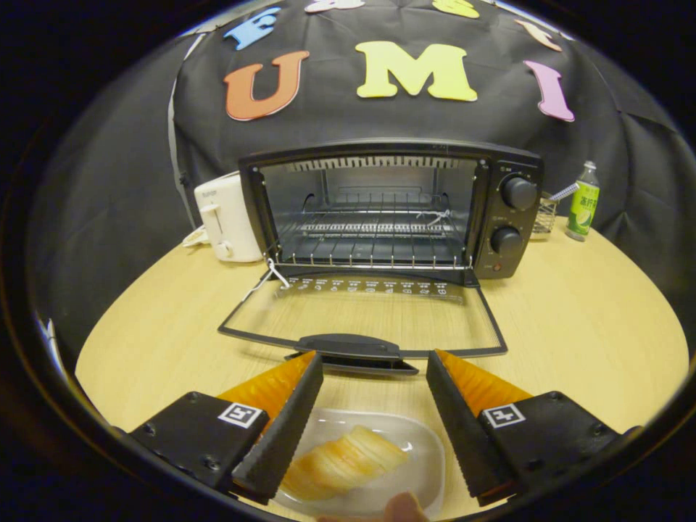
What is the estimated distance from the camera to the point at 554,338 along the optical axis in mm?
165

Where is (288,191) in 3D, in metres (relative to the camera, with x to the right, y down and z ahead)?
(-0.086, -0.112, 0.313)

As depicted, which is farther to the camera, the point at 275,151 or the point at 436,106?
the point at 436,106

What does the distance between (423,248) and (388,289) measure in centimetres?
7.4

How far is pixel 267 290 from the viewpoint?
0.999ft

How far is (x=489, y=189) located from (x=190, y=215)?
0.96m

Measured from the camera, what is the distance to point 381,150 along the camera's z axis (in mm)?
195

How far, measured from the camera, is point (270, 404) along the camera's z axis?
8.1cm

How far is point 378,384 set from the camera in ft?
0.56

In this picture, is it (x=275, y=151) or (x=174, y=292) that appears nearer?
(x=275, y=151)

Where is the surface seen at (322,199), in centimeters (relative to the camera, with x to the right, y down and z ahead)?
(-5.2, -13.5, 44.2)

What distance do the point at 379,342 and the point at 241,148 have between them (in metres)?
0.74

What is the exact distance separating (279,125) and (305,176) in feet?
1.22

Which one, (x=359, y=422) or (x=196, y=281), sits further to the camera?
(x=196, y=281)

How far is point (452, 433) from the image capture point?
0.07 metres

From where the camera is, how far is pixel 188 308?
287 millimetres

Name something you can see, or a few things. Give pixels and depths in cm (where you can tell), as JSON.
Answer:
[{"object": "clear plate", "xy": [426, 450]}, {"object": "white toaster", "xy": [225, 218], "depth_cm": 32.3}, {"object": "pastry", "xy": [343, 462]}, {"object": "toaster oven", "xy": [390, 209], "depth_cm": 40.2}, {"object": "green bottle", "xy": [581, 203]}, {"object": "wooden table", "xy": [575, 318], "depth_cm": 17.6}]

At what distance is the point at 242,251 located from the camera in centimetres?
35.6
